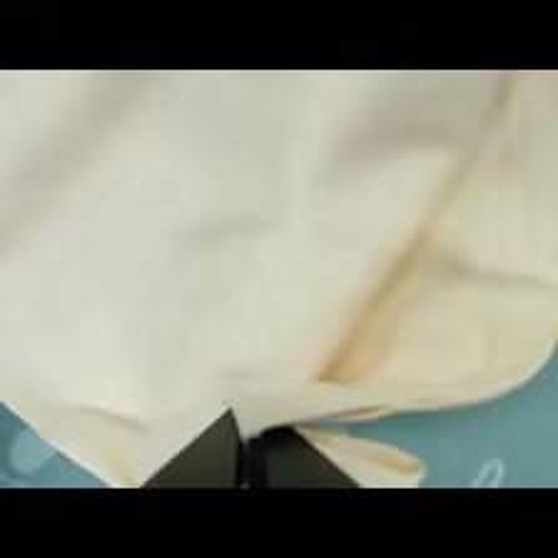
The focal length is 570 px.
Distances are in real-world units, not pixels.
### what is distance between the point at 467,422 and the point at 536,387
3.2 centimetres

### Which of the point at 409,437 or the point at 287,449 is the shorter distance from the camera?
the point at 287,449

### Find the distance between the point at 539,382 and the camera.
21.3 centimetres

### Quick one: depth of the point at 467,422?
23.4 centimetres

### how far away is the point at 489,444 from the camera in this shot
23.1 centimetres

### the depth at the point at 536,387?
21.4 centimetres

